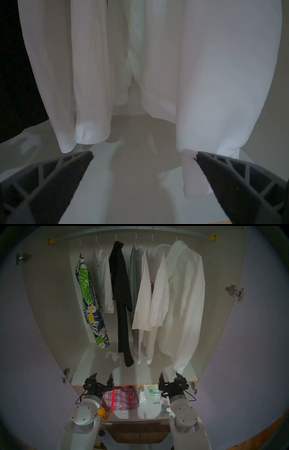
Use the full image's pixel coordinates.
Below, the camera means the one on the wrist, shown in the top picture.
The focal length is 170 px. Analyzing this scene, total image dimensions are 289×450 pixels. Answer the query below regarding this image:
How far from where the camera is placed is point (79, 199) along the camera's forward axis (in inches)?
12.24

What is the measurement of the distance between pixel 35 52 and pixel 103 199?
281mm

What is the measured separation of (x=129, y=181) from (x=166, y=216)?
0.114 meters

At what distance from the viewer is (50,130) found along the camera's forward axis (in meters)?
0.611

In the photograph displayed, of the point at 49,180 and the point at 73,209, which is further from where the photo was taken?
the point at 73,209

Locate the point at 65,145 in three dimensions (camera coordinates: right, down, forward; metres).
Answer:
(-0.162, 0.068, 0.330)

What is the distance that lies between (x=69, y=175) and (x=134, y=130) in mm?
503

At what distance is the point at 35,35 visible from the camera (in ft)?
0.705

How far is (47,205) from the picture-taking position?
0.067 metres

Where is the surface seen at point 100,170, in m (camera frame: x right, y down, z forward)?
(-0.108, 0.141, 0.394)

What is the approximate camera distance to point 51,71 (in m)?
0.254

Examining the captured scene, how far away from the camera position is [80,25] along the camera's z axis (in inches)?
8.96

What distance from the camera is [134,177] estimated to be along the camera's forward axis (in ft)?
1.206

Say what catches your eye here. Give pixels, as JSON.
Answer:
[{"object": "jacket cuff", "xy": [193, 178]}]

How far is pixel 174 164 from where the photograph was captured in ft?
1.324

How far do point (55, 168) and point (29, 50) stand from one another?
216 mm

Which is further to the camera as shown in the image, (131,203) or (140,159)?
(140,159)

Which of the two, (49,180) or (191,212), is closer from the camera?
(49,180)
